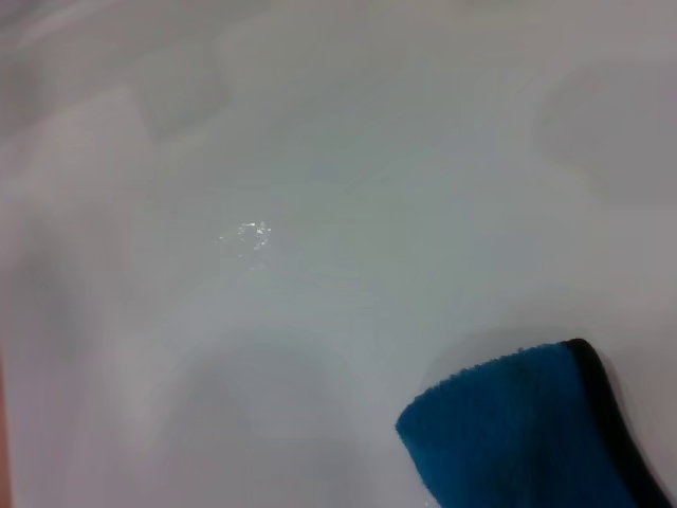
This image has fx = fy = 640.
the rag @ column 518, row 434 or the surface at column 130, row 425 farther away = the surface at column 130, row 425
